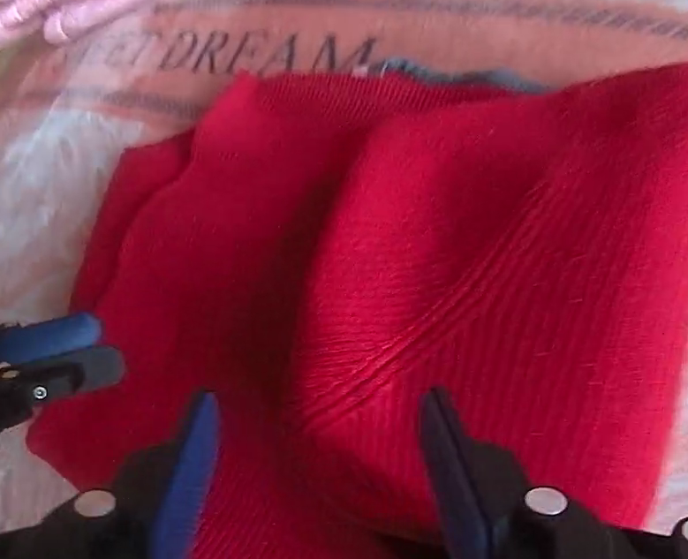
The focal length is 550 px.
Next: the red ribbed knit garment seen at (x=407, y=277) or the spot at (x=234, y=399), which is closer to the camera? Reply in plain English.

Should be the red ribbed knit garment seen at (x=407, y=277).

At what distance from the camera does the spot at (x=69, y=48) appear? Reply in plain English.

Around 51.8 centimeters.

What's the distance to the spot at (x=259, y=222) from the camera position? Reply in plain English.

Roughly 27.0 centimeters.

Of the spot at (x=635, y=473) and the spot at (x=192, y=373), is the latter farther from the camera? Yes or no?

Yes.

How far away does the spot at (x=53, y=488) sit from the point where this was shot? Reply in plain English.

Maybe 27.6 centimeters.

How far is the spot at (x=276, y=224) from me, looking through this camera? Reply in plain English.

Its depth is about 26.3 centimeters.

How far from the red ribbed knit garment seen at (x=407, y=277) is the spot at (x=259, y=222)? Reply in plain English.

Roughly 10.7 centimeters.

